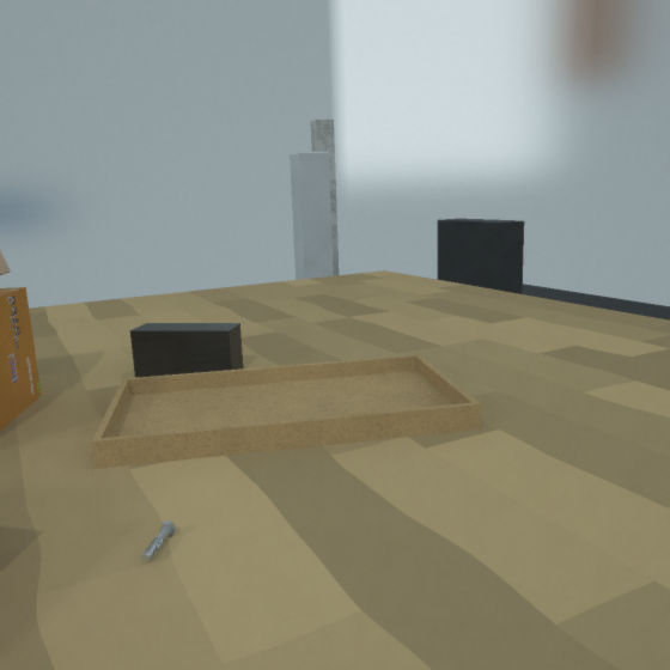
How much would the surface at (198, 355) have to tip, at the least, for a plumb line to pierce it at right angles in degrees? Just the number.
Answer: 90
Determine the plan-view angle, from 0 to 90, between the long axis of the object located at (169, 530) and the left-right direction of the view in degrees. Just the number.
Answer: 81
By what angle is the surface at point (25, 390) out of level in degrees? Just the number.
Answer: 90
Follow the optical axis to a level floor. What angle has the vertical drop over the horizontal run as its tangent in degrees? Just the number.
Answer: 13
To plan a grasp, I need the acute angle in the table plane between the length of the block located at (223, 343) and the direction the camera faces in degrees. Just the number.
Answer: 80
